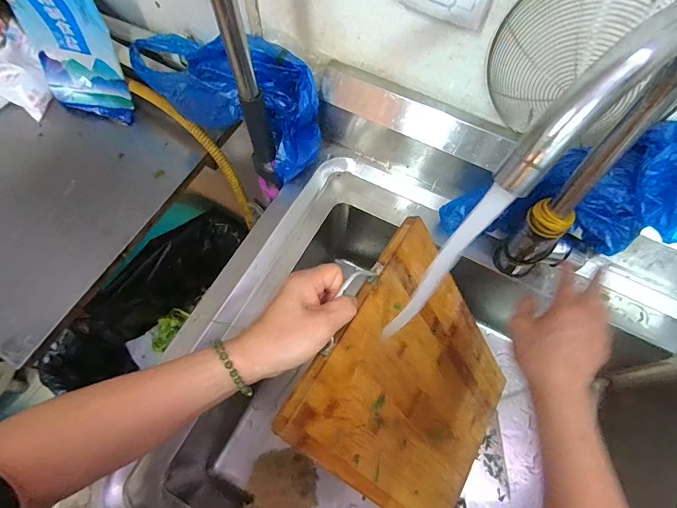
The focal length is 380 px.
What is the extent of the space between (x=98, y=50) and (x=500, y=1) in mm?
530

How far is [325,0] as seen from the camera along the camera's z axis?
460mm

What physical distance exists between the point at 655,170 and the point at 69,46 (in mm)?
739

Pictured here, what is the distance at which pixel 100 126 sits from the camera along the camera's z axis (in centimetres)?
61.3

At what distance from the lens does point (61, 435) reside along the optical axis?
25.8 cm

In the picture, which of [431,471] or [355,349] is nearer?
[355,349]

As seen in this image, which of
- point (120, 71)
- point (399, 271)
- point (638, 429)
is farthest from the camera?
point (120, 71)

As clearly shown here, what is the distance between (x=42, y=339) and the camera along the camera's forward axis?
0.478 metres

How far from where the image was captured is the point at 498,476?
0.543 metres

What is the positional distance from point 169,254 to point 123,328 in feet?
0.539

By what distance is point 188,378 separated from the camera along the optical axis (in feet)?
0.935

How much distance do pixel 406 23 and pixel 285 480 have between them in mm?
582

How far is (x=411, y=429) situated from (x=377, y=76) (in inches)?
17.16

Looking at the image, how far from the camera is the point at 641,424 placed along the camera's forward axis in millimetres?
489

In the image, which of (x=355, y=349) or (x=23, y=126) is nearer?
(x=355, y=349)

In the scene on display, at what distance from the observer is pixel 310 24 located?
0.495 metres

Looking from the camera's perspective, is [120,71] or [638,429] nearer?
[638,429]

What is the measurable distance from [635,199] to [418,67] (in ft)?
0.914

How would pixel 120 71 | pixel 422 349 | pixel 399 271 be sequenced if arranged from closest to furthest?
pixel 399 271 < pixel 422 349 < pixel 120 71

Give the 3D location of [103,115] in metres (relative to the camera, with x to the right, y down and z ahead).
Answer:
(-0.369, -0.216, 0.613)

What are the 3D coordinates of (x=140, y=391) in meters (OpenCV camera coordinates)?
(-0.147, 0.103, 0.278)

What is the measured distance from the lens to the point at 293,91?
492mm

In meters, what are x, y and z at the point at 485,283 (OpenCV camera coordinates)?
(0.231, 0.048, 0.593)
